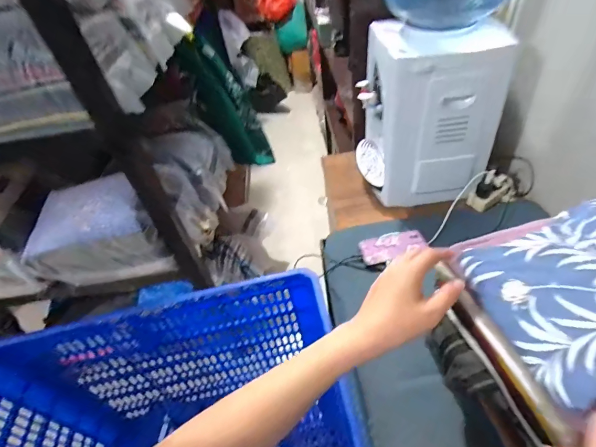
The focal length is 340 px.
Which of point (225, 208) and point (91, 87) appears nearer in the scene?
point (91, 87)

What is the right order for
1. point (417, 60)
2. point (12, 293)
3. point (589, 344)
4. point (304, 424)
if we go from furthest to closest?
point (12, 293) → point (304, 424) → point (417, 60) → point (589, 344)

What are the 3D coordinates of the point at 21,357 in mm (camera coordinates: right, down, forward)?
(-482, 235, 639)

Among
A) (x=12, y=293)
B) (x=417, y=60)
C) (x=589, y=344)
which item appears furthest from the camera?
(x=12, y=293)

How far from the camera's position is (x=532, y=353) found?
328 mm

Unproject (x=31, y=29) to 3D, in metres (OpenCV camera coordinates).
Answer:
(-0.473, -0.348, 0.650)

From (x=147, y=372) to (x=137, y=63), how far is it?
0.726 metres

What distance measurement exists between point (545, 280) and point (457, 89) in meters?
0.541

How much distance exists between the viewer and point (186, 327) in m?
0.698

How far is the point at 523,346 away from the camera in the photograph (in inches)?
13.21

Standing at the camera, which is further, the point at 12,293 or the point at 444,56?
the point at 12,293

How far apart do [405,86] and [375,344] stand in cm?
60.2

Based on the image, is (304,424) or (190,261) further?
(190,261)

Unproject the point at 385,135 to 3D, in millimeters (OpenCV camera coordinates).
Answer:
(229, -228, 855)

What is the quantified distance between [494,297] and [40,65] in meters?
0.881

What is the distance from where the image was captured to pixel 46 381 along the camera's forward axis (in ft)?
2.328

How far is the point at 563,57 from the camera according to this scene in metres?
0.752

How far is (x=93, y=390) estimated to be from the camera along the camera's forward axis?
2.549ft

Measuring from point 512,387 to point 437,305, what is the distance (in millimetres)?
161

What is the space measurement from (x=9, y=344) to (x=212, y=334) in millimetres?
332

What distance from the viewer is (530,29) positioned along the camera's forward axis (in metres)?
0.790

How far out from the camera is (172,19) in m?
1.130

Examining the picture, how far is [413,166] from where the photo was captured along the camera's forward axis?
852 millimetres
